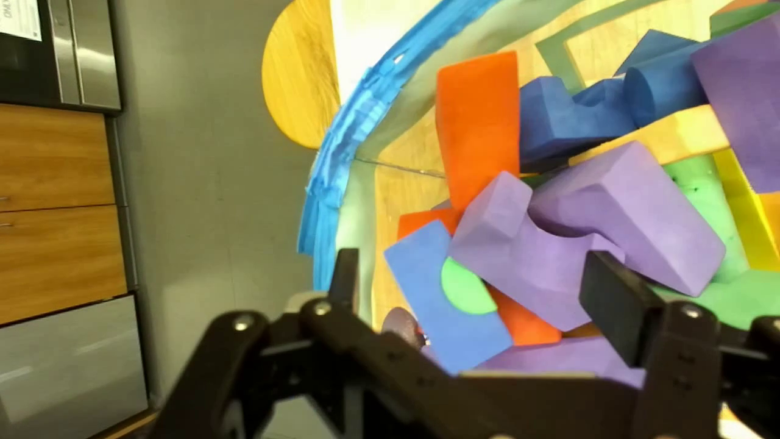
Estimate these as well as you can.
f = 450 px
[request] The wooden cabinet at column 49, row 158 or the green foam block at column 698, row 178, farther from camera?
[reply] wooden cabinet
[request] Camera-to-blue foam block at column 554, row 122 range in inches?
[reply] 9.4
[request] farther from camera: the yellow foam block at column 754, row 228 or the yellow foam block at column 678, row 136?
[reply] yellow foam block at column 754, row 228
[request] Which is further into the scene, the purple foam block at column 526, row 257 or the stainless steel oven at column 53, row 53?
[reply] stainless steel oven
